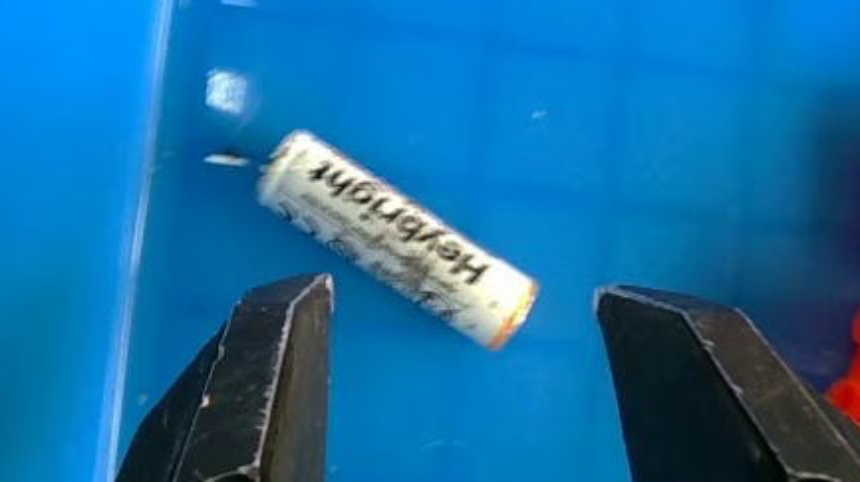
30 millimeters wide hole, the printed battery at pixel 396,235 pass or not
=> Yes
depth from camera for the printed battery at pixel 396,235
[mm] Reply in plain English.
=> Seen from the camera, the printed battery at pixel 396,235 lies at a depth of 135 millimeters.
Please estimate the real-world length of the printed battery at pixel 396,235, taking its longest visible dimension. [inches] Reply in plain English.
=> The overall length of the printed battery at pixel 396,235 works out to 2.1 inches.
